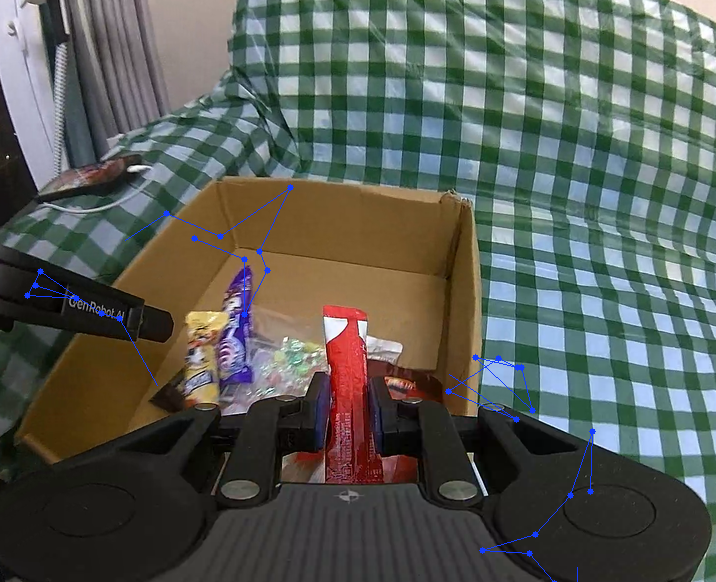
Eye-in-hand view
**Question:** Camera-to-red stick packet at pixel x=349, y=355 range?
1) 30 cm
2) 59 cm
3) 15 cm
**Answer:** 3) 15 cm

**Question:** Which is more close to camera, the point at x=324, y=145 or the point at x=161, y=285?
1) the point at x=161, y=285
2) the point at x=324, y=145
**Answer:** 1) the point at x=161, y=285

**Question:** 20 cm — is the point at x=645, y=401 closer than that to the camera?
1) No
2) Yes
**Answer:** 1) No

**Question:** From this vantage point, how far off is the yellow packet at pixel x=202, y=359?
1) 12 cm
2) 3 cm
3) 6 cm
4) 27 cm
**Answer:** 4) 27 cm

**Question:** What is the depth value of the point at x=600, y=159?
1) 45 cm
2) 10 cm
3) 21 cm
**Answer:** 1) 45 cm

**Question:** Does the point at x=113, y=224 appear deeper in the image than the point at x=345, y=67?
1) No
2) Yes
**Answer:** 1) No

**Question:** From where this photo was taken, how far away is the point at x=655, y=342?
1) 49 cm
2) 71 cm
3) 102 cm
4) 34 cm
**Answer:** 4) 34 cm

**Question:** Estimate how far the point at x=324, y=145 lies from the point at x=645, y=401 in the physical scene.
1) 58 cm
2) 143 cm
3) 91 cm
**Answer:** 1) 58 cm

